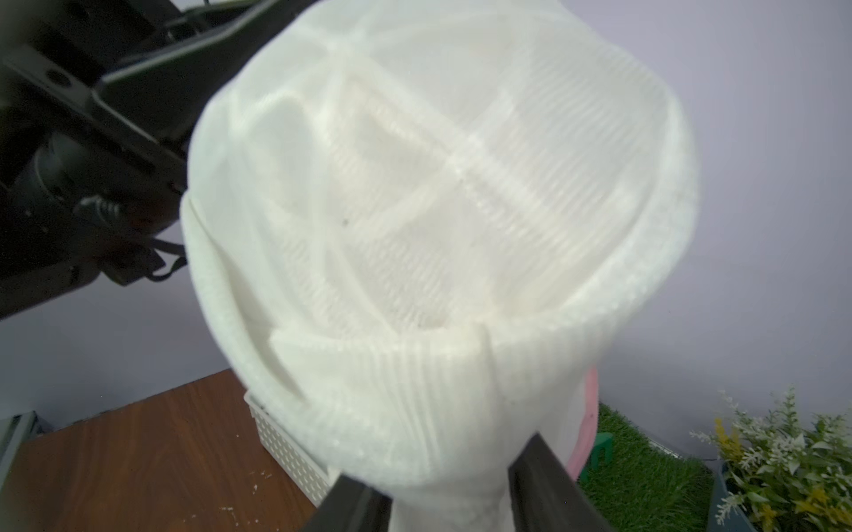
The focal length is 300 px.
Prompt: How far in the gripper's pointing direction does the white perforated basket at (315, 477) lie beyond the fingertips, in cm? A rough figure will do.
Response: ~15 cm

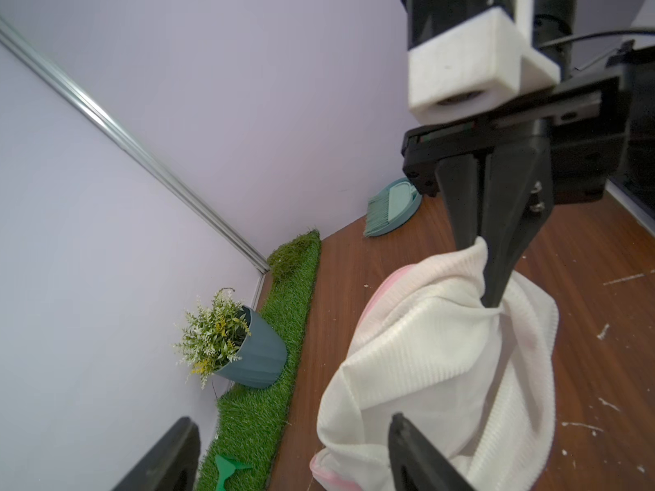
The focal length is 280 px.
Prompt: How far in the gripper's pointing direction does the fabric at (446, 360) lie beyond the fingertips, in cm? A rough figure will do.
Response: ~3 cm

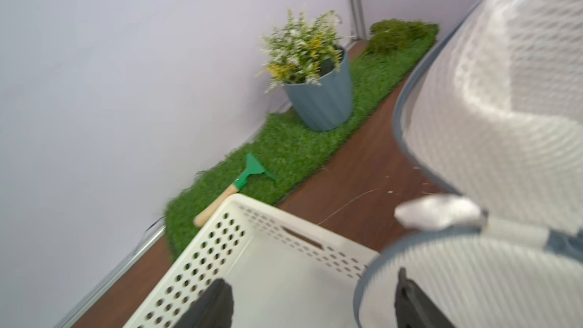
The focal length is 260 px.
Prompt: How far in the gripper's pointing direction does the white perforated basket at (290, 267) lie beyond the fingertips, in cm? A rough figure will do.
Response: ~18 cm

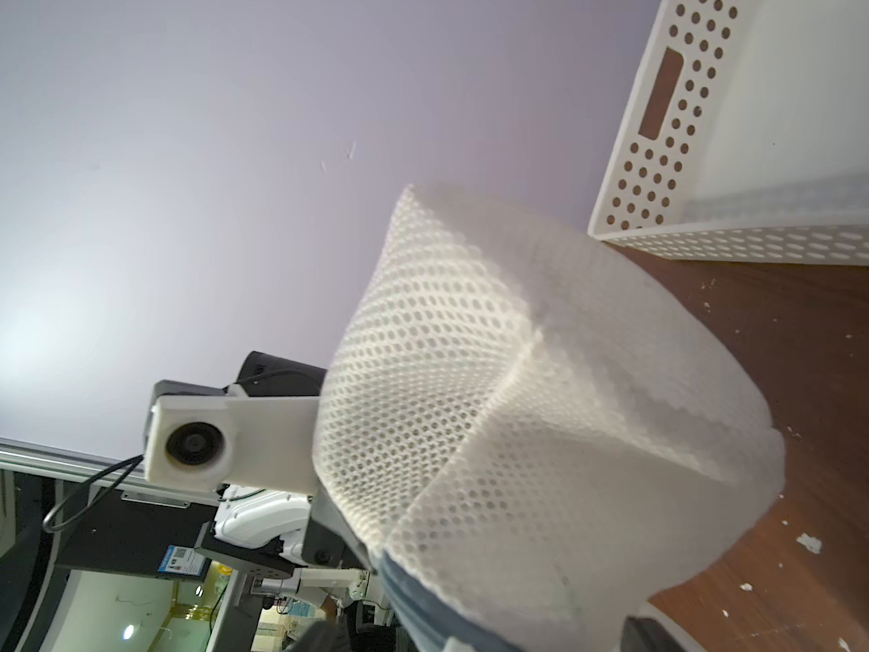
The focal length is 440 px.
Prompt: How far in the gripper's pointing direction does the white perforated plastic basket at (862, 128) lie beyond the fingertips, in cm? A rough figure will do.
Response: ~24 cm

